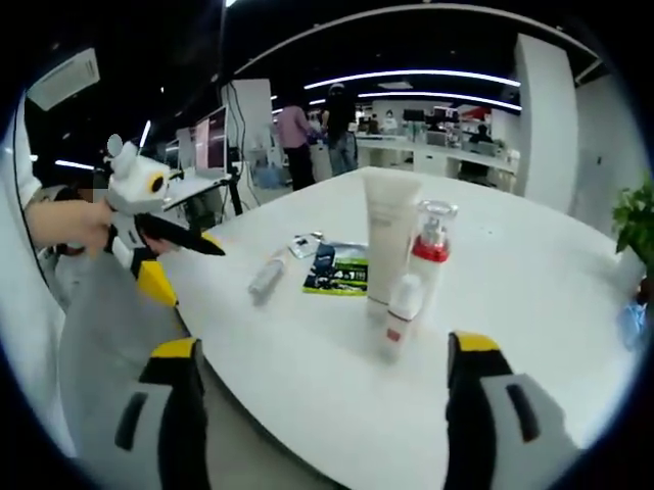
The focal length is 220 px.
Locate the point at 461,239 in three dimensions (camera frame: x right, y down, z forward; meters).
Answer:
(0.317, -0.011, 0.428)

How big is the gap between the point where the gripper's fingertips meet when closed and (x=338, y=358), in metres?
0.129

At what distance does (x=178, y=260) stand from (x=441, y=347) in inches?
22.72

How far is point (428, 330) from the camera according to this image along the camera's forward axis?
245 mm

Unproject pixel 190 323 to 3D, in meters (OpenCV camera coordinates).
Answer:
(-0.218, 0.128, 0.280)

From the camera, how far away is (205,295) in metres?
0.340

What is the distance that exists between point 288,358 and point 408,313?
153 millimetres

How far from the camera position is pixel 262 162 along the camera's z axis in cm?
372.5

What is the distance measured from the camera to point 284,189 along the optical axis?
356.7cm

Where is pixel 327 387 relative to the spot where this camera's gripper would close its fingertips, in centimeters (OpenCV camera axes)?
(-0.9, 10.1, 6.8)

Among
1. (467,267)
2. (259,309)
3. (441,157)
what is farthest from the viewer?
(441,157)

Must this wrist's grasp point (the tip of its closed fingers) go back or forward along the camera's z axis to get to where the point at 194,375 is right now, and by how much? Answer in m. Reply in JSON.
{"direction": "back", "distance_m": 0.062}

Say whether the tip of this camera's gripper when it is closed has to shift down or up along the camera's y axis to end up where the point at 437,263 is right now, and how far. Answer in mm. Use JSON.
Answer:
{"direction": "up", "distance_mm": 36}

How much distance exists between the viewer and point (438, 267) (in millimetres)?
187

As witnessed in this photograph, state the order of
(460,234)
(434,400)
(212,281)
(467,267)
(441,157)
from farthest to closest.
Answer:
(441,157) > (460,234) > (212,281) > (467,267) > (434,400)

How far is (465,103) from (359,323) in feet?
19.460

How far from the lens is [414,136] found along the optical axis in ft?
14.491

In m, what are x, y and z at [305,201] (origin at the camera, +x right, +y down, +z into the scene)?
(-0.070, -0.146, 0.725)

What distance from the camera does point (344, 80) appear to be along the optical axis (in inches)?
162.85

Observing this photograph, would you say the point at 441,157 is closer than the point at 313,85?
Yes

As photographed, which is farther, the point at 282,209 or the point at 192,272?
the point at 282,209

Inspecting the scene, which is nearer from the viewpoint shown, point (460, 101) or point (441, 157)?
point (441, 157)

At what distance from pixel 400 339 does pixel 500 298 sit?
0.746 ft

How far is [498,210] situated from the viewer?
0.564 meters

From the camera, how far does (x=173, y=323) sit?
0.278 m

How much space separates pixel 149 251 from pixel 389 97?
19.909 ft

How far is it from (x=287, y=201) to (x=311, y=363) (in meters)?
0.605
